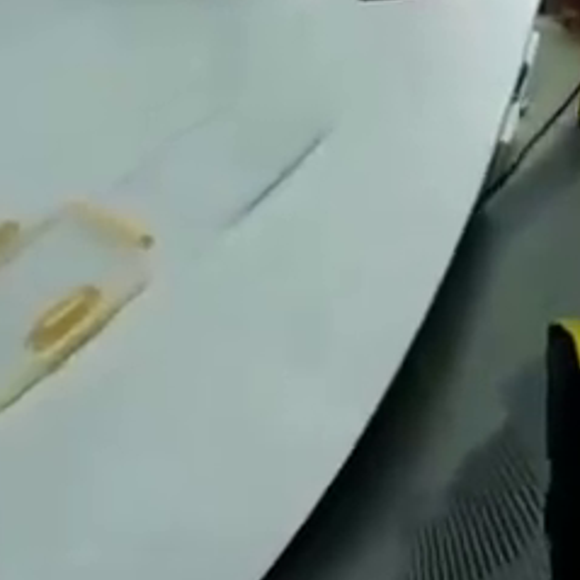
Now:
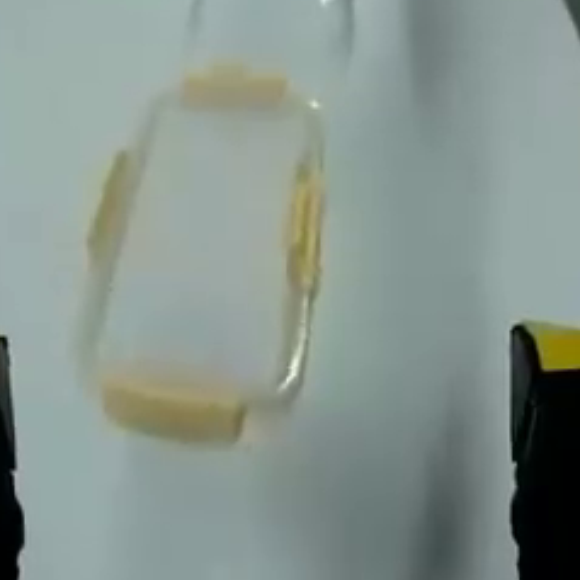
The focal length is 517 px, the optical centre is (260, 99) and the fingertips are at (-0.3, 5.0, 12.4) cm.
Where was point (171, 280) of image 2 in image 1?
out of view
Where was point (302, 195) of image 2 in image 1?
[80, 300]
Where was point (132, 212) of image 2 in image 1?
[5, 265]
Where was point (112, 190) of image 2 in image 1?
out of view
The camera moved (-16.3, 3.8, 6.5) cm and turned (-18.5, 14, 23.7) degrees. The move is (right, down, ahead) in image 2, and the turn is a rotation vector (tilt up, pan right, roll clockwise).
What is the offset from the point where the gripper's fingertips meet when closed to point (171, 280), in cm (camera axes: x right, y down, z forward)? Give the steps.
In image 1: out of view, so can't triangulate
Estimated depth ≈ 24.4 cm
Right of the camera ≈ -4.5 cm
Down from the camera ≈ 9.0 cm
Offset = (right, down, depth) - fingertips = (-4.5, 9.0, 24.4) - (-0.3, 5.0, 12.4) = (-4.2, 4.0, 12.0) cm
Would closing now pinch that exact spot? no
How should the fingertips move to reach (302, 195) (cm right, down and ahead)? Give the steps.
In image 1: (80, 300)
Lens distortion: significant, but it mostly cancels in the depth
With the camera's turn undone = (80, 300) rotated by (18.5, -14, -23.7) degrees = (18, 218)
Disparity in x = 18 - 302 = -284 px
Pixels from centre = 18 - 260 = -242 px
Depth = (focal length × move right - pixels from centre × move ahead) / disparity = (517 × (-16.3) - (-242) × 6.5) / (-284) = (-8427.1 - (-1573)) / (-284) = -6854.1 / (-284) = 24.1 cm
Right of the camera = (x - centre x) × depth / focal length = (302 - 260) × 24.1 / 517 = 2.0 cm
Down from the camera = (y - centre y) × depth / focal length = (195 - 99) × 24.1 / 517 = 4.5 cm
Offset = (right, down, depth) - fingertips = (2.0, 4.5, 24.1) - (-0.3, 5.0, 12.4) = (2.3, -0.5, 11.7) cm
Would closing now pinch that exact spot? no
